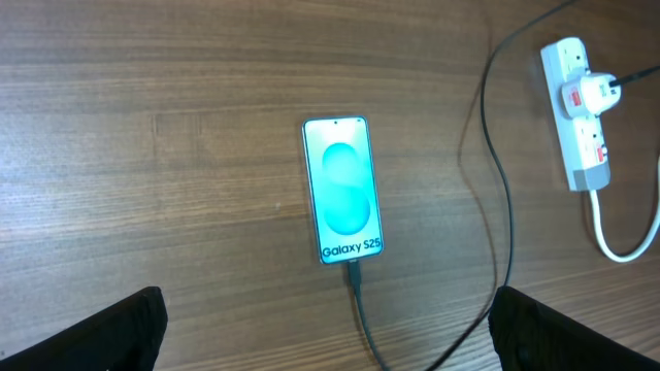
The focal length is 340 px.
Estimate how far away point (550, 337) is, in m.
0.072
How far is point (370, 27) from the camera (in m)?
0.371
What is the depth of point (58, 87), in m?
0.273
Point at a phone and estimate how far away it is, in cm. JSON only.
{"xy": [335, 137], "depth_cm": 34.2}
